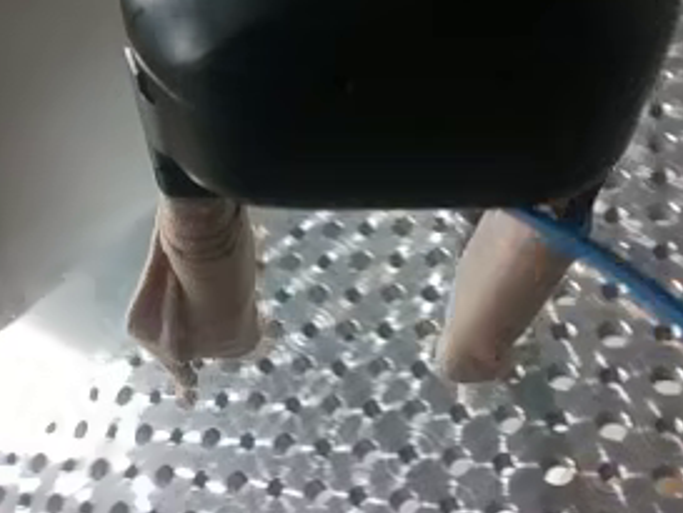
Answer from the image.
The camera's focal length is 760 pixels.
Checking: how far is the spot at pixel (x=48, y=469) from my camera right now, in cm?
Answer: 27.3
quick check: the spot at pixel (x=48, y=163) or the spot at pixel (x=364, y=484) closer to cam?
Answer: spot at pixel (x=364, y=484)
Which one is closer to the lens, the spot at pixel (x=103, y=86) or the spot at pixel (x=351, y=369), in this image?
Answer: spot at pixel (x=351, y=369)
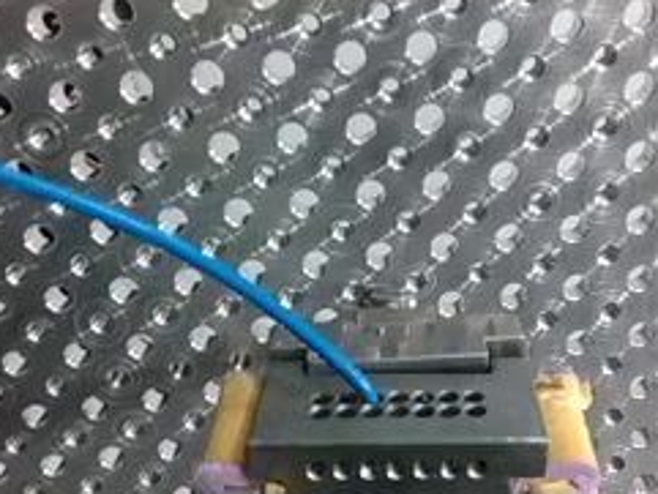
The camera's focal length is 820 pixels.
Checking: how far is the spot at pixel (x=197, y=173) from my camera right now, in cm?
Answer: 23.9
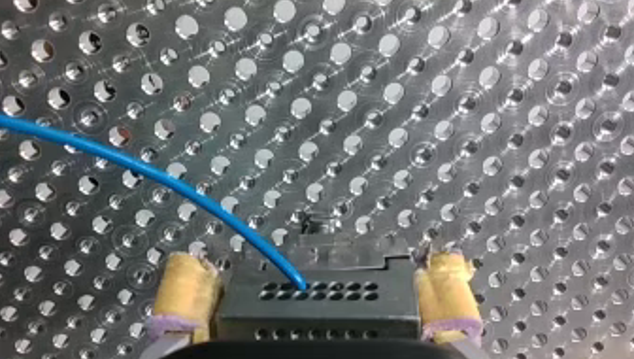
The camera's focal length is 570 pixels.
Checking: how far is the black connector block at (x=321, y=291) from my camera right now, in cm?
Answer: 10.3
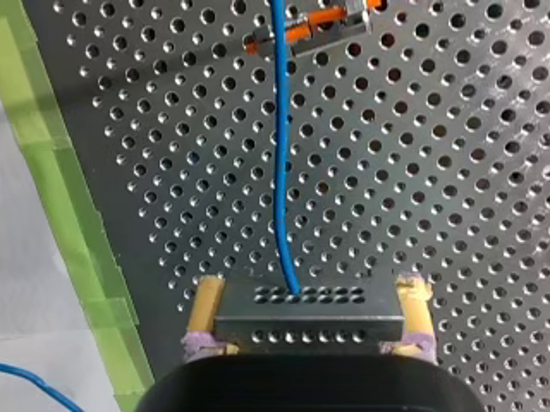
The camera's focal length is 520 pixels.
Checking: how far is the table at (x=471, y=213) from my camera right now, in cm?
Answer: 33.2
